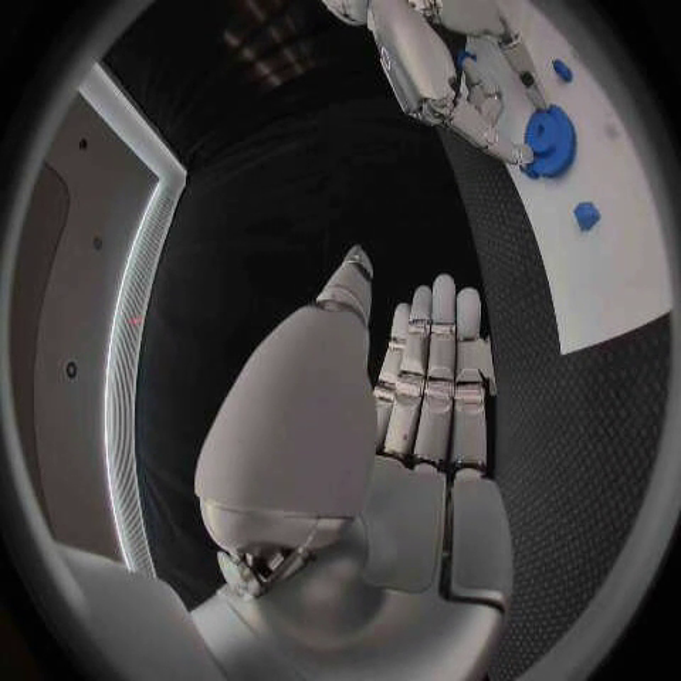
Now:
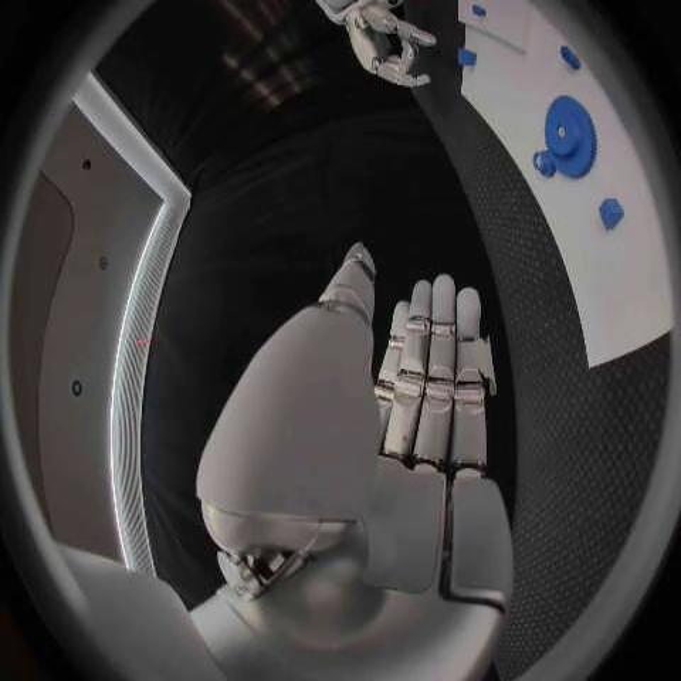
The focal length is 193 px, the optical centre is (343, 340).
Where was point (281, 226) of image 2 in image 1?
[279, 207]
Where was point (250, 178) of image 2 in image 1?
[248, 158]
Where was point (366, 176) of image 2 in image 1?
[365, 163]
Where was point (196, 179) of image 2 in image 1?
[192, 157]
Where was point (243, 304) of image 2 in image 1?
[239, 283]
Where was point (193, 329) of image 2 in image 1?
[188, 309]
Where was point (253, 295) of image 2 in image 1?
[249, 275]
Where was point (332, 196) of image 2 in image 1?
[331, 180]
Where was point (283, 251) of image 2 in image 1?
[280, 233]
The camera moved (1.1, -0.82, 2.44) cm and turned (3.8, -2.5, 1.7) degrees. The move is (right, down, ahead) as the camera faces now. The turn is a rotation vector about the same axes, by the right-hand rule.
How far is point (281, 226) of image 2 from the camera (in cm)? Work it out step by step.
In image 1: (279, 207)
Lens distortion: too large to triangulate
Depth by eye ≈ 86.2 cm
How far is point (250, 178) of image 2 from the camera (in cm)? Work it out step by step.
In image 1: (248, 158)
Lens distortion: too large to triangulate
Depth by eye ≈ 103.0 cm
